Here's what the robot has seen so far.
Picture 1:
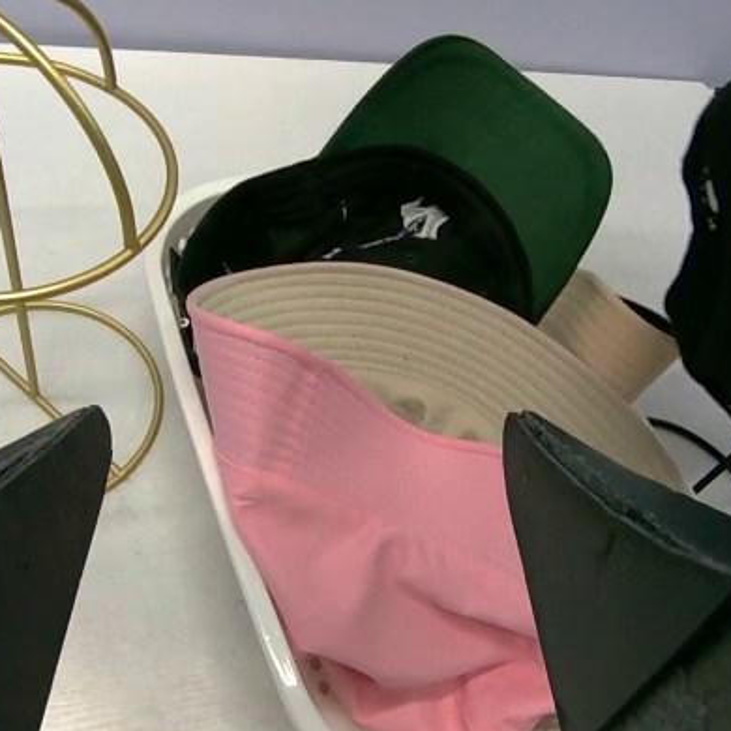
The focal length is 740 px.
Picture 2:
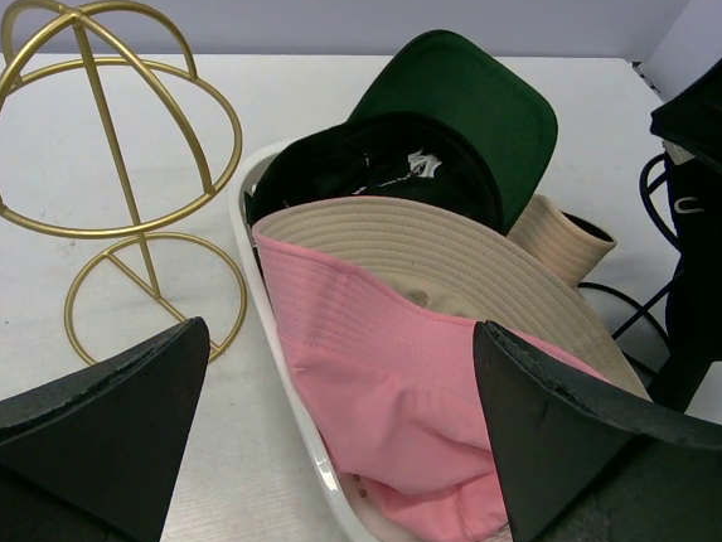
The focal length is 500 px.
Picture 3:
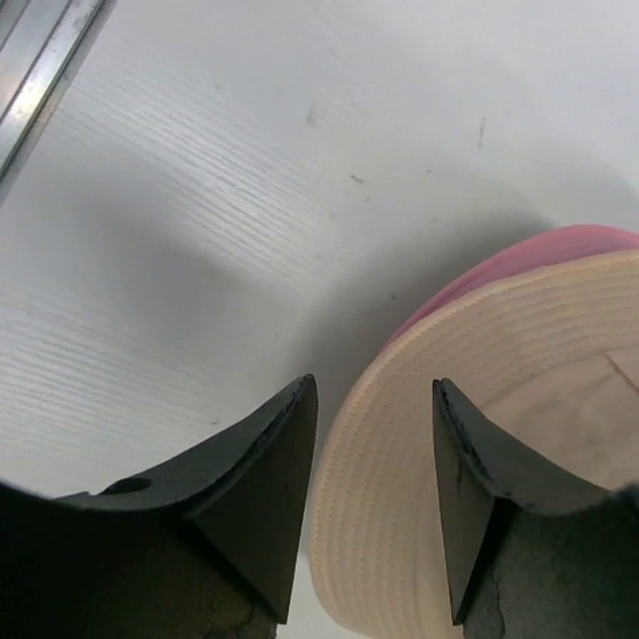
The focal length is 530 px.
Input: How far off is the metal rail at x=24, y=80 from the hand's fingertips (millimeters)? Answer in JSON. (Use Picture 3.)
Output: {"value_mm": 215}
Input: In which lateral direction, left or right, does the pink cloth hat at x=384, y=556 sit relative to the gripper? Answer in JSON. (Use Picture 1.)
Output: {"value": "right"}
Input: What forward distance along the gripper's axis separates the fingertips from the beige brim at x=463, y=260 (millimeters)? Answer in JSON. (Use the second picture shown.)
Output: {"value_mm": 163}
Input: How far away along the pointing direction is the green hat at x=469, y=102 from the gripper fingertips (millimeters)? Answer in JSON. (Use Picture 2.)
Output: {"value_mm": 306}
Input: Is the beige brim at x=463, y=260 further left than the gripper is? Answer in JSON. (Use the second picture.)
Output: {"value": false}
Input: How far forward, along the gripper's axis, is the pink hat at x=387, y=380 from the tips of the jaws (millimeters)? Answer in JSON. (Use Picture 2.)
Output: {"value_mm": 67}
